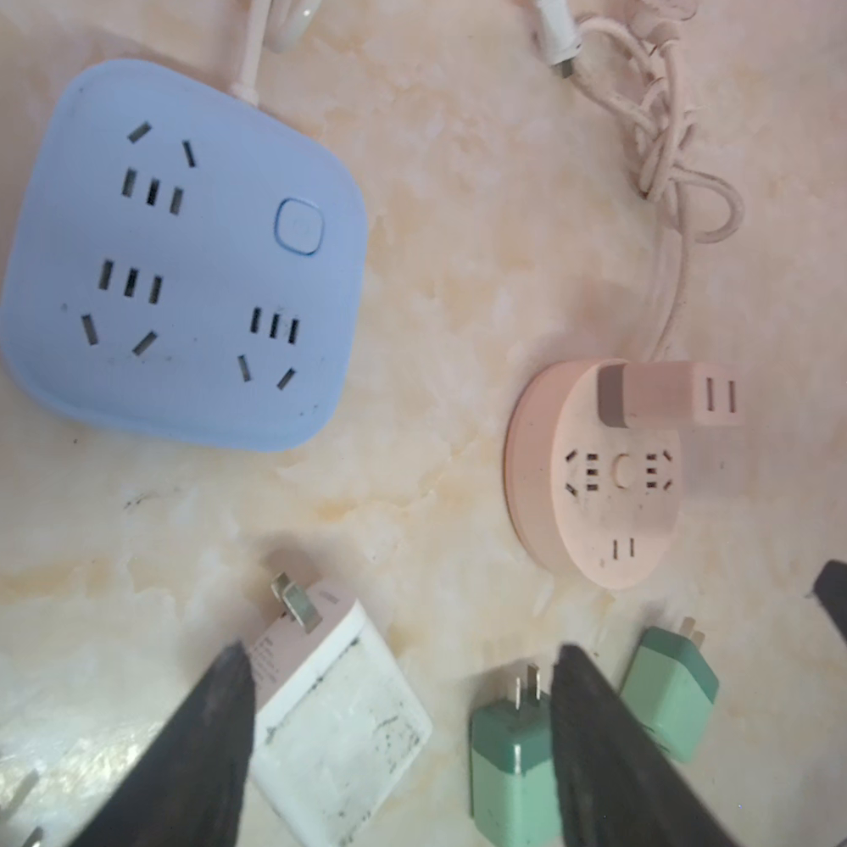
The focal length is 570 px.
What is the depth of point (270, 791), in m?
0.165
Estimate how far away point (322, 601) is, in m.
0.195
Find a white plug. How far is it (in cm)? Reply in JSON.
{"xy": [343, 723], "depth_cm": 17.8}
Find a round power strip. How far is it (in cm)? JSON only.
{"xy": [592, 490], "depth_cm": 25.4}
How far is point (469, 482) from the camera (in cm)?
25.3
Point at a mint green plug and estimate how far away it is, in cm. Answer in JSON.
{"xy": [671, 684], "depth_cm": 28.7}
